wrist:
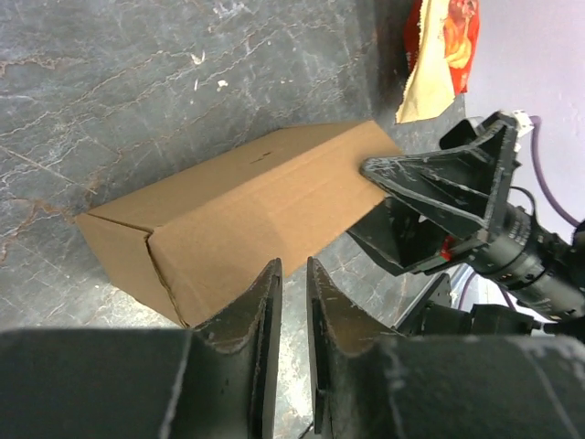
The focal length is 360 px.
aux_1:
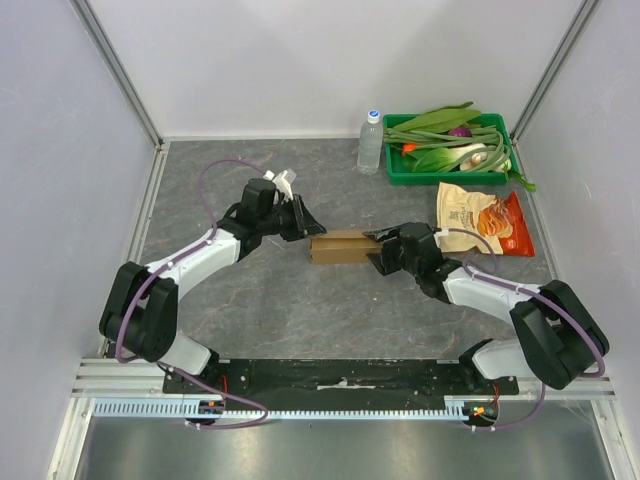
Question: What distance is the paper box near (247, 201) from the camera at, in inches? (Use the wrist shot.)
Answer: 6.7in.

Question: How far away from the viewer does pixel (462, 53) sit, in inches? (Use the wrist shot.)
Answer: 19.8in.

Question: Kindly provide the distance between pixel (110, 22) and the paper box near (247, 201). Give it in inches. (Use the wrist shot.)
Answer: 5.8in.

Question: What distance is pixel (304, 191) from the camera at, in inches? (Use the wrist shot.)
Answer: 7.7in.

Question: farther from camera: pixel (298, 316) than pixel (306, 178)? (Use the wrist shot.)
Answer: Yep.

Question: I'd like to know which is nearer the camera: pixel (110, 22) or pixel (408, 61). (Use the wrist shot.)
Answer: Pixel (110, 22).

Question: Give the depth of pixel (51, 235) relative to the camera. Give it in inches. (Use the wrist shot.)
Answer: 7.9in.

